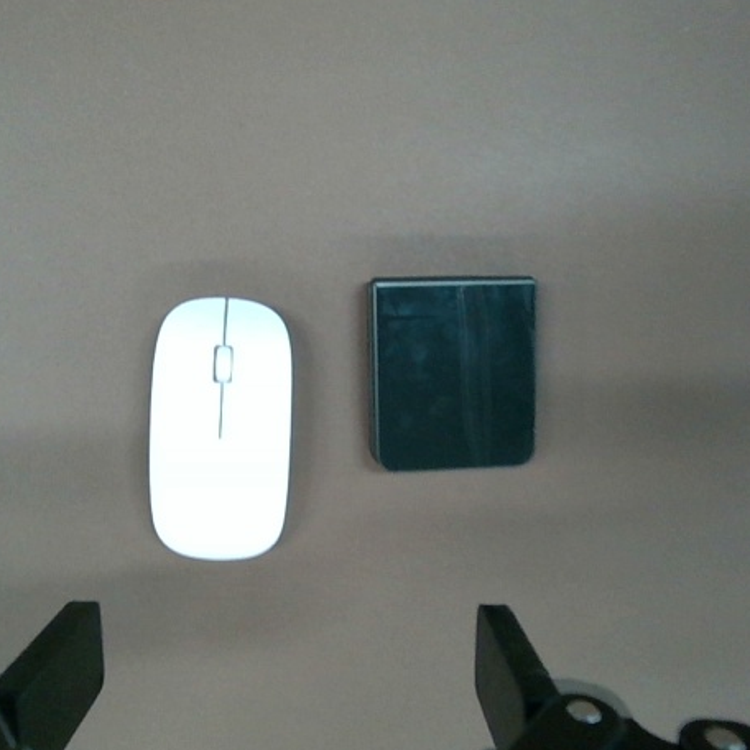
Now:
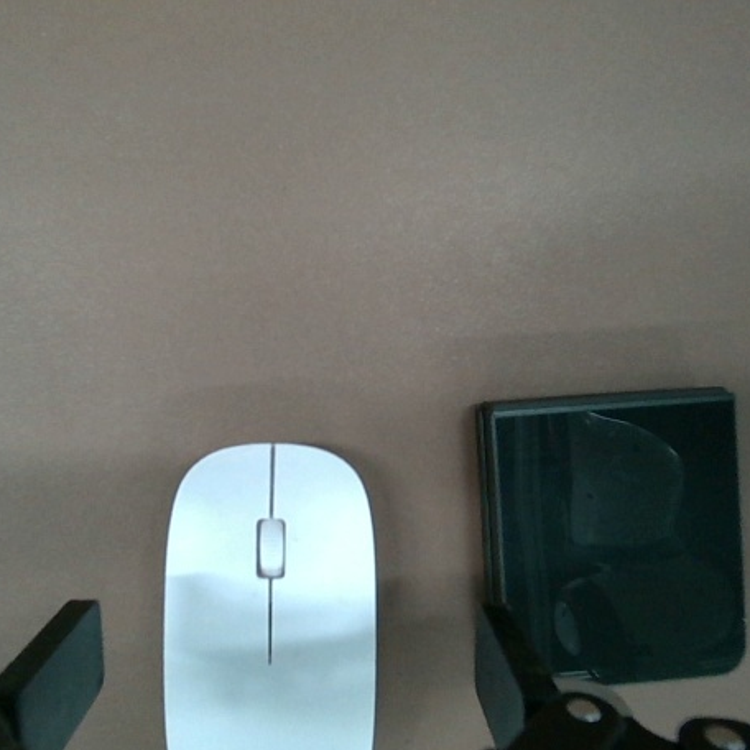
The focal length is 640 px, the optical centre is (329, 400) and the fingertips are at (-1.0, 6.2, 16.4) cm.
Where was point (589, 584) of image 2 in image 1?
[432, 405]
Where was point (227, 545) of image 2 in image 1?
[193, 362]
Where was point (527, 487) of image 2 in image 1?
[396, 336]
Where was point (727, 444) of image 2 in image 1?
[529, 314]
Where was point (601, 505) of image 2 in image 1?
[444, 351]
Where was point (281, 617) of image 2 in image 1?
[228, 410]
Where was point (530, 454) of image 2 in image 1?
[399, 313]
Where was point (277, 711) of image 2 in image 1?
[224, 472]
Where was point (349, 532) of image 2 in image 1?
[276, 357]
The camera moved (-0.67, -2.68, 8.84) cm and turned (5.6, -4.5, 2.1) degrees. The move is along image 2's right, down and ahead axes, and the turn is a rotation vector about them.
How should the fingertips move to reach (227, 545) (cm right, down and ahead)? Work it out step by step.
In image 1: (193, 362)
Lens distortion: small
Corrected for the turn = (193, 362) rotated by (-5.6, 4.5, -2.1) degrees = (245, 429)
Parallax in y = 429 − 545 = -116 px
Pixels from centre = 429 − 400 = 29 px
Depth = (focal length × move down − pixels from centre × move ahead) ÷ parallax = (640 × (-2.68) − 29 × 8.84) ÷ (-116) = (-1715.2 − 256.36) ÷ (-116) = -1971.56 ÷ (-116) = 17.0 cm
Right of the camera = (x − centre x) × depth ÷ focal length = (227 − 329) × 17.0 ÷ 640 = -2.7 cm
Down from the camera = (y − centre y) × depth ÷ focal length = (545 − 400) × 17.0 ÷ 640 = 3.9 cm
Offset = (right, down, depth) − fingertips = (-2.7, 3.9, 17.0) − (-1.0, 6.2, 16.4) = (-1.7, -2.3, 0.6) cm
Between the fingers? no
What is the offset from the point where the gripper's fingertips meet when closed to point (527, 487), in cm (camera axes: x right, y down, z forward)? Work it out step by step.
In image 1: (396, 336)
Lens distortion: small
Corrected for the turn = (396, 336) rotated by (-5.6, 4.5, -2.1) degrees = (446, 395)
Parallax in y = 395 − 487 = -92 px
Pixels from centre = 395 − 400 = -5 px
Depth = (focal length × move down − pixels from centre × move ahead) ÷ parallax = (640 × (-2.68) − (-5) × 8.84) ÷ (-92) = (-1715.2 − (-44.2)) ÷ (-92) = -1671 ÷ (-92) = 18.2 cm
Right of the camera = (x − centre x) × depth ÷ focal length = (527 − 329) × 18.2 ÷ 640 = 5.6 cm
Down from the camera = (y − centre y) × depth ÷ focal length = (487 − 400) × 18.2 ÷ 640 = 2.5 cm
Offset = (right, down, depth) − fingertips = (5.6, 2.5, 18.2) − (-1.0, 6.2, 16.4) = (6.6, -3.7, 1.8) cm
Between the fingers? no
